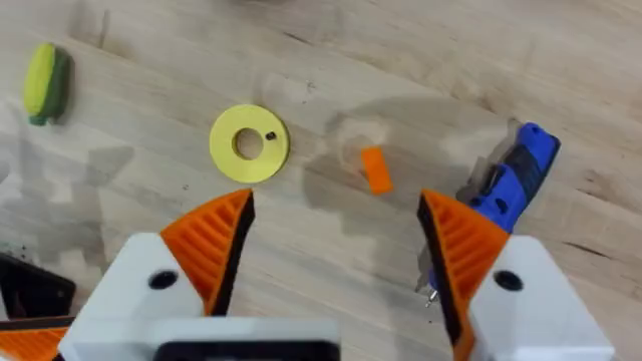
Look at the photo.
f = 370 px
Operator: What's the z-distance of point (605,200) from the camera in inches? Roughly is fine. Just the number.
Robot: 16
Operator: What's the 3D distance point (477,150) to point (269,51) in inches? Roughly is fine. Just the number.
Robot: 10
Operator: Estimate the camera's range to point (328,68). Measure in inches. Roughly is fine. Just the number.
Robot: 16
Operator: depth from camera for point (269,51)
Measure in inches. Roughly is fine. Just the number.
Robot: 16
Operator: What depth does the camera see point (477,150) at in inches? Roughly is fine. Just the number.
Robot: 16
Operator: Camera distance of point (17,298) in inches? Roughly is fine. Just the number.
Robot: 18
